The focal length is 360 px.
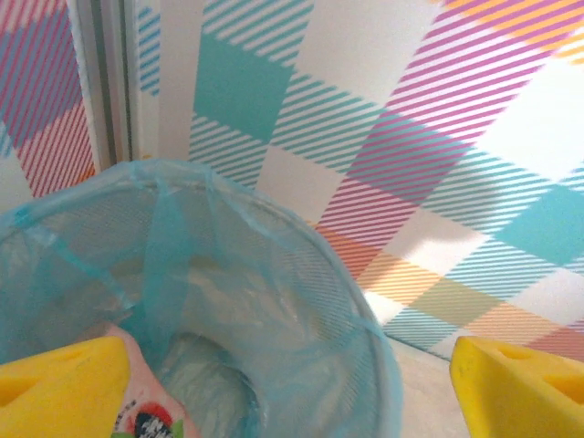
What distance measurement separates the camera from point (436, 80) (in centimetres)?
28.9

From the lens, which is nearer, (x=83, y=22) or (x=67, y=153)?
(x=83, y=22)

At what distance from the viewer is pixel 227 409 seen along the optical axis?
0.446 meters

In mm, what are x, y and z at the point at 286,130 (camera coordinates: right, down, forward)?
(0, -90, 363)

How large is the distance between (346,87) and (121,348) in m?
0.285

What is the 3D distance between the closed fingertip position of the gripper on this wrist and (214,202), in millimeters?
200

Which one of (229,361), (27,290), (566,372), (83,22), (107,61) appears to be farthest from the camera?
(229,361)

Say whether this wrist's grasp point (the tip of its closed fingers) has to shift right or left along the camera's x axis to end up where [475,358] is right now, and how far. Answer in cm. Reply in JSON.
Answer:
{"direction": "right", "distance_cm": 4.3}

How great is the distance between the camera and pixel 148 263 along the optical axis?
31.5 centimetres

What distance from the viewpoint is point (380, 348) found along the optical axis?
0.766ft

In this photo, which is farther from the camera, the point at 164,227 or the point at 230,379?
the point at 230,379

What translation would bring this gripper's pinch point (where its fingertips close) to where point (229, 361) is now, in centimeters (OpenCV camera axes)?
(-7.1, 13.9, 34.7)

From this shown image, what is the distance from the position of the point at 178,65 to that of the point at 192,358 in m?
0.346

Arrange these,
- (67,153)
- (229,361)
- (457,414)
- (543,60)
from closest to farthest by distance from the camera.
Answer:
(543,60) → (67,153) → (229,361) → (457,414)

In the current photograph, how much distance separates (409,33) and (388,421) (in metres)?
0.270

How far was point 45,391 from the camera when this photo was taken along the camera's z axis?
6.4 centimetres

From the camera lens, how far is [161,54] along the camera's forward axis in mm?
338

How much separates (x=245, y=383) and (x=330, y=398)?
0.715ft

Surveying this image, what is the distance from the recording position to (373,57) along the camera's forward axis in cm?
29.0

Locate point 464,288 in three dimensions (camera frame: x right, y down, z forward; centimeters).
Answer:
(23.1, 8.9, 46.1)

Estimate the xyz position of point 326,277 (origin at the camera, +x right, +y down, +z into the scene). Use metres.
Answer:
(0.028, 0.042, 0.259)

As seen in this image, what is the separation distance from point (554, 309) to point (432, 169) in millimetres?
269

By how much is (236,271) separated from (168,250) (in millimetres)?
62

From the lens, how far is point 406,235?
42.3 cm

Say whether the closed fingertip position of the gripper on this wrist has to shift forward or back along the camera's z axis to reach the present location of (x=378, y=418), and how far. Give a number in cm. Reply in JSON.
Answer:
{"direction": "forward", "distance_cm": 11.8}

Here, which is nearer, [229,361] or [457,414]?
[229,361]

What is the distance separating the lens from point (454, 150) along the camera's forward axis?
329 millimetres
